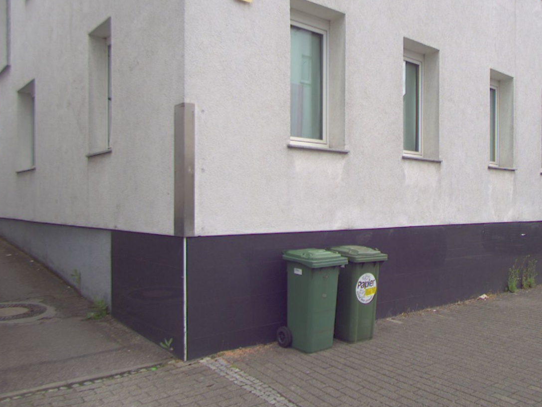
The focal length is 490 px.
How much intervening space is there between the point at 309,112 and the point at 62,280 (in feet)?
14.4

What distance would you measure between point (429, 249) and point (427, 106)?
1.94 meters

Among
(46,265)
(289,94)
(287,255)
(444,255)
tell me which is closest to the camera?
(287,255)

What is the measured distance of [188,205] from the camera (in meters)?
4.37

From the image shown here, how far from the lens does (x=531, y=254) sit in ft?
26.7

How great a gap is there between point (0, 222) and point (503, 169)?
10.5 metres

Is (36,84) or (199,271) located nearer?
(199,271)

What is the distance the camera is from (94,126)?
6.54 meters

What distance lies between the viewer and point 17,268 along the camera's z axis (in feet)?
26.6

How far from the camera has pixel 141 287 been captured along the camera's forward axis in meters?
5.19

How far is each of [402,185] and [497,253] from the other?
253 cm

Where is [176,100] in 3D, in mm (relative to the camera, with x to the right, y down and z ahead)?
(-828, -878, 4518)

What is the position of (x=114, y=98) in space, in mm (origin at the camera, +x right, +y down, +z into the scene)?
(-1719, -1122, 5728)

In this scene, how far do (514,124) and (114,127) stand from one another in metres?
6.18

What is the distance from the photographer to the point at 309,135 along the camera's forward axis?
18.2 feet

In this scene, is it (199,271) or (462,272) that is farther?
(462,272)

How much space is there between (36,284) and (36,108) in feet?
10.1

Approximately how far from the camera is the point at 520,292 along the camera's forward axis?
7.52 meters

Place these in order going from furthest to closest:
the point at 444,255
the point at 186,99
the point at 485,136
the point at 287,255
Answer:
the point at 485,136 → the point at 444,255 → the point at 287,255 → the point at 186,99

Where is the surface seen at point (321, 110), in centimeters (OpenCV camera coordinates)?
(60, -104, 578)

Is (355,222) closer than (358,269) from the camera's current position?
No

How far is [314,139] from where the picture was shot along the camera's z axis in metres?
5.63

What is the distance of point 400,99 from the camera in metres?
6.07
